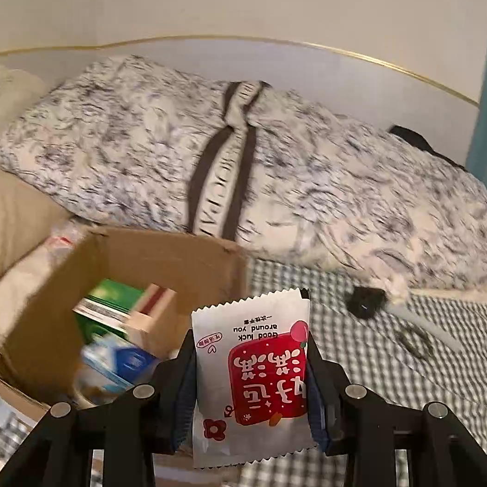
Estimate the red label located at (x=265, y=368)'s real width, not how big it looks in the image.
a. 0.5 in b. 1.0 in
b.
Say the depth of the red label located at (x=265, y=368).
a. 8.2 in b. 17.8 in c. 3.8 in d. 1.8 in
c.
